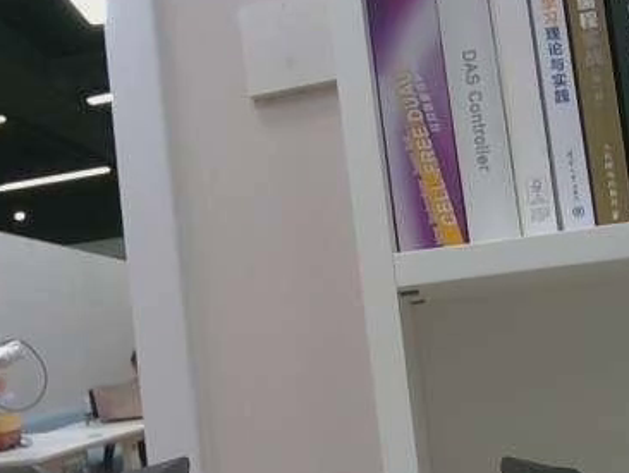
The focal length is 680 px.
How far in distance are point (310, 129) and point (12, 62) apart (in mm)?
5080

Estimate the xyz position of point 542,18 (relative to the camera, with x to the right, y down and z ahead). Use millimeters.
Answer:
(133, -127, 412)

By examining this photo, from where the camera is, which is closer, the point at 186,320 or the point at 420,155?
the point at 420,155

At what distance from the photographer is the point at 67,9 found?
16.729 feet

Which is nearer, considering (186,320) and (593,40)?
(593,40)

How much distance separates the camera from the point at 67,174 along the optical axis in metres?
6.294

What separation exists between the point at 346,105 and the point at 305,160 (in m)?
0.259

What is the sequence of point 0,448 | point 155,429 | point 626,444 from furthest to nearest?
point 0,448 → point 155,429 → point 626,444

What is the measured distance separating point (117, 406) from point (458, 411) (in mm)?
3583

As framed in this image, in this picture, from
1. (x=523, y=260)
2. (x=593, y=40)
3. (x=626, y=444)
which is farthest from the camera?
(x=626, y=444)

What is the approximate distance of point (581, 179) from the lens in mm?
396

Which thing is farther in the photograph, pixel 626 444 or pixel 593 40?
pixel 626 444

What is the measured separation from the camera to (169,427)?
2.003 feet

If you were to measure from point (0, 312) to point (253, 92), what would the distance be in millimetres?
4050

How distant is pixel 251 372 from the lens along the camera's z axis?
2.008ft

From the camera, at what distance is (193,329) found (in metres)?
0.627

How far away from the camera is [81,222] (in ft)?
20.700

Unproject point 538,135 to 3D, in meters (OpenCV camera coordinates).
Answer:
(0.131, -0.058, 0.404)

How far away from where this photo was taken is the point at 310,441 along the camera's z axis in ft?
1.947

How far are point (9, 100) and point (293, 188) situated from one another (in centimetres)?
556.3

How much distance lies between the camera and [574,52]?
1.333ft

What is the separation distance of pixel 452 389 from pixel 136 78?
1.346ft

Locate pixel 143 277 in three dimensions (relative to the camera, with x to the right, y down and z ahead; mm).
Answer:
(-161, 40, 635)
